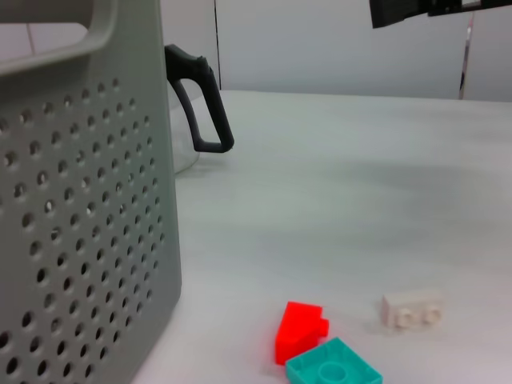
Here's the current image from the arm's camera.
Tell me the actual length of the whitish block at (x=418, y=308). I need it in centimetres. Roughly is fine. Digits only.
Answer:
3
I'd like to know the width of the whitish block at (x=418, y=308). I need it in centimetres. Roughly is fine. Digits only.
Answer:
2
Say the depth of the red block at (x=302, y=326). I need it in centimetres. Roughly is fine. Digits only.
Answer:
25
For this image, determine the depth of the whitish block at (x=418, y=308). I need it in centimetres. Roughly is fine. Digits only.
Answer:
26
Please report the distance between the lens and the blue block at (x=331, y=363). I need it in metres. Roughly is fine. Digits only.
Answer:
0.23
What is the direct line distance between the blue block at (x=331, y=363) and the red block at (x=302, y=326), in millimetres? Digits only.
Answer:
26
